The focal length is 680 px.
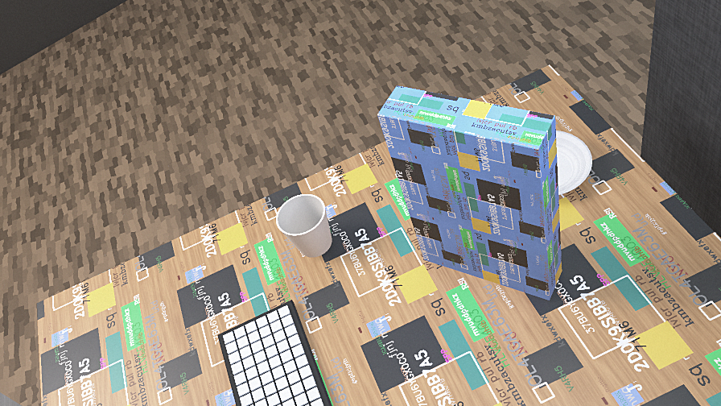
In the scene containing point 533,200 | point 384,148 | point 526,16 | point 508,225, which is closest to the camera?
point 533,200

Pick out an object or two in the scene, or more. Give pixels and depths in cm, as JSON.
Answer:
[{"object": "box", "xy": [479, 186], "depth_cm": 84.5}, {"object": "cup", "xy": [302, 221], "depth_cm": 115.2}]

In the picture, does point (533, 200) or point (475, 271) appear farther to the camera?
point (475, 271)

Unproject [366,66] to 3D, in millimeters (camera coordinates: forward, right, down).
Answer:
(2511, 22, -505)

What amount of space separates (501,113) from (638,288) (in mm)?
368

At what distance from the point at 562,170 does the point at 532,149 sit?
1.320ft

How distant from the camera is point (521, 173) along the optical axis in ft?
2.57

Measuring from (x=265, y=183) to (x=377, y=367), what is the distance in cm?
136.2

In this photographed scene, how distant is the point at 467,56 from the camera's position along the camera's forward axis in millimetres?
2404

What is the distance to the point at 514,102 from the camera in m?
1.24

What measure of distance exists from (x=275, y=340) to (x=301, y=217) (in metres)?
0.22

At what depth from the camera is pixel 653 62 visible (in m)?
1.38

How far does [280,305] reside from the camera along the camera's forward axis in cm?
107.8

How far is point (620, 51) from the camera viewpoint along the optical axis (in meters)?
2.23

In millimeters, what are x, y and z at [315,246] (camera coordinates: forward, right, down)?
(1108, -73, 70)

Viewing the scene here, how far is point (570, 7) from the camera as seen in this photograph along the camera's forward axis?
2.43 m

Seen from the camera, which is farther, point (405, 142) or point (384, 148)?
point (384, 148)

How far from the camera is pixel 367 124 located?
2.32 m
